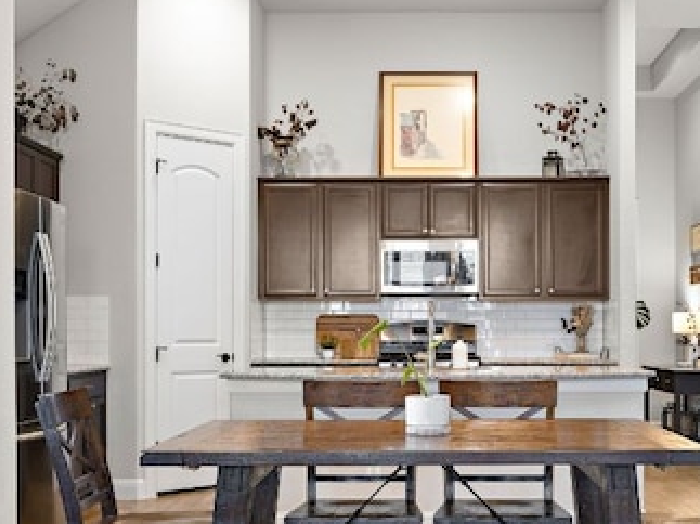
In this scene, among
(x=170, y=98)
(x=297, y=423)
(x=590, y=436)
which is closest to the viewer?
(x=590, y=436)

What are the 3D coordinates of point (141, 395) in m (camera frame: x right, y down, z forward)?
(-1.33, 0.86, 6.90)

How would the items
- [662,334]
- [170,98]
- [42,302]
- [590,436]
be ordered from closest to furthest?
[590,436] < [42,302] < [170,98] < [662,334]

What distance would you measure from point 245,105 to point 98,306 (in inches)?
69.9

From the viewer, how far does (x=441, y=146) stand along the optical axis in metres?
8.04

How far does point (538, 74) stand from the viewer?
8.12 m

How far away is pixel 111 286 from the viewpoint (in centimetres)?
700

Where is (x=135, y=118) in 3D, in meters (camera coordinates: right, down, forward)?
(-1.37, -0.92, 7.05)

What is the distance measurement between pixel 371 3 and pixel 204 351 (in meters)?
2.91

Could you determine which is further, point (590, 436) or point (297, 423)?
point (297, 423)

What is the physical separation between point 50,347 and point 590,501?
2958 millimetres

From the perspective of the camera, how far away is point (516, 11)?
26.8ft

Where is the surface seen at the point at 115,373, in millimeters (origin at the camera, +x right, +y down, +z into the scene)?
(-1498, 723, 6925)

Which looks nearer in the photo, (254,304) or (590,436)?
(590,436)

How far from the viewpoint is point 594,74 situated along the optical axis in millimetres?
8106

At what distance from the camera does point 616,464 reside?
9.21 ft

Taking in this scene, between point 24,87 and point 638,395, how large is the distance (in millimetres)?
4529

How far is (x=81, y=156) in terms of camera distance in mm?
7130

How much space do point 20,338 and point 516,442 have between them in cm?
284

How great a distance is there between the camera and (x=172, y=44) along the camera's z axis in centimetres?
727

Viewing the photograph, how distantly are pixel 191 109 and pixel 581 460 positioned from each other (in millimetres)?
5111

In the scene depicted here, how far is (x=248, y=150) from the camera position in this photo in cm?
764

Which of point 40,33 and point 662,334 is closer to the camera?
point 40,33
